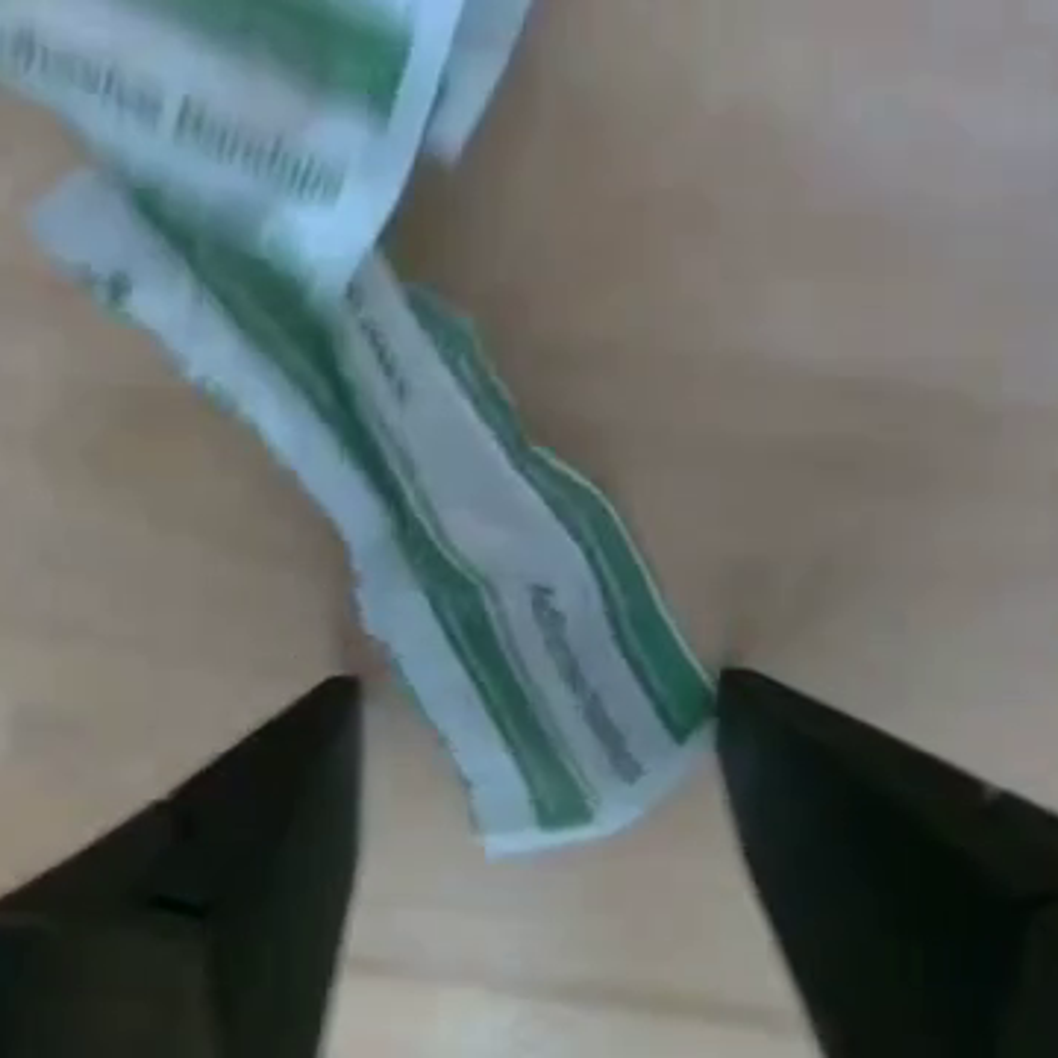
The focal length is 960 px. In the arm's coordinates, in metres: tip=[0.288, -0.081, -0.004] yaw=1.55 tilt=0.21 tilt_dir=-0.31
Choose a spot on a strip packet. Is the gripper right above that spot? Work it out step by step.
Strip packet: pixel (498, 601)
Where the gripper would land: (533, 704)
Error right in the image ≈ -0.004 m
Error up in the image ≈ 0.015 m
Image right, in the arm's axes = (cos(yaw), sin(yaw)) = (cos(1.55), sin(1.55)) = (0.021, 1.000)
Image up, in the arm's axes = (-sin(yaw), cos(yaw)) = (-1.000, 0.021)
Move = error right · image right + error up · image up = -0.004 · (0.021, 1.000) + 0.015 · (-1.000, 0.021) = (-0.015, -0.004) m
Goal = tip + move = (0.288, -0.081) + (-0.015, -0.004) = (0.273, -0.085) m
Distance to move = √((-0.015)² + (-0.004)²) = 0.016 m
Lined up (within 0.02 m)? 0.016 < 0.02, so yes
